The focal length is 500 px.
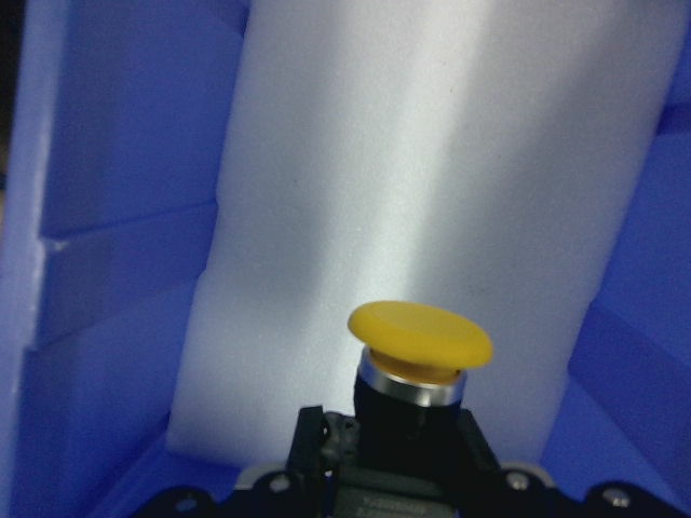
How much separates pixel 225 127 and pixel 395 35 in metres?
0.082

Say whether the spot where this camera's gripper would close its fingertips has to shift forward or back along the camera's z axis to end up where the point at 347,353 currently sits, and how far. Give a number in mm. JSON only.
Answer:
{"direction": "forward", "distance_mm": 73}

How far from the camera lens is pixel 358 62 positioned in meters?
0.211

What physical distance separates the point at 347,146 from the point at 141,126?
8.9 cm

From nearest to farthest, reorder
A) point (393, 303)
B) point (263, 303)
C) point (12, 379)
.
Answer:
point (12, 379), point (393, 303), point (263, 303)

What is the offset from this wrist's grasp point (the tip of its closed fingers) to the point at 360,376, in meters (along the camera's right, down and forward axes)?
(-0.008, -0.023, -0.013)

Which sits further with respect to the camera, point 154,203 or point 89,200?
point 154,203

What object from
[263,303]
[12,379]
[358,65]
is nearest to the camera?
[12,379]

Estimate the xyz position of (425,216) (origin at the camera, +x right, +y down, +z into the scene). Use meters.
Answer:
(0.034, -0.019, 0.218)

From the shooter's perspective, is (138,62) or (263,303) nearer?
(138,62)

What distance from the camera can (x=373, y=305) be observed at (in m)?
0.156

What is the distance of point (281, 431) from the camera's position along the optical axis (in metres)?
0.242

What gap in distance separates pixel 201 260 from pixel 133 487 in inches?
3.99

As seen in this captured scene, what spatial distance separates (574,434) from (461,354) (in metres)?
0.109

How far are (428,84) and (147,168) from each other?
0.385 ft

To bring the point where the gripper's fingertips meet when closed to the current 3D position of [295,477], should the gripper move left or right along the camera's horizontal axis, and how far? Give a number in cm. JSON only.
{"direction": "left", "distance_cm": 2.4}

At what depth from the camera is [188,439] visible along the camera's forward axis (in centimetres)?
24.7

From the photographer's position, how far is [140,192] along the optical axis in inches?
6.46

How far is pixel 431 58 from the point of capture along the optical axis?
0.208 meters

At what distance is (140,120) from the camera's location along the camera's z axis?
0.500 ft

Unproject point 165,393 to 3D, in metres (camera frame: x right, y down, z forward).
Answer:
(-0.084, 0.062, 0.232)

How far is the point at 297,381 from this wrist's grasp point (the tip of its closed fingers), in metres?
0.085

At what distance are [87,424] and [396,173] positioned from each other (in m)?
0.151

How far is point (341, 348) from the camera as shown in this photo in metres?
0.233

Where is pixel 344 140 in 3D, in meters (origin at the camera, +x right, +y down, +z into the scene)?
(-0.001, -0.051, 0.217)

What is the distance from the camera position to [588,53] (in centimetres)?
20.2
